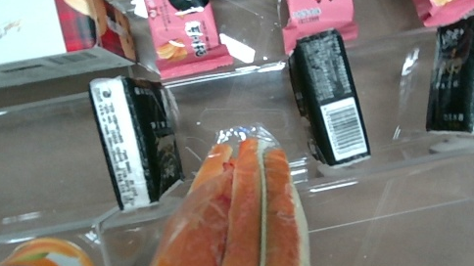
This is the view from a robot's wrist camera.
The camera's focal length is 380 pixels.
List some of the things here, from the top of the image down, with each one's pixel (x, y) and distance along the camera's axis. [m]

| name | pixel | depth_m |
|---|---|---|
| black snack package | [323, 86] | 0.210 |
| black snack package | [133, 116] | 0.207 |

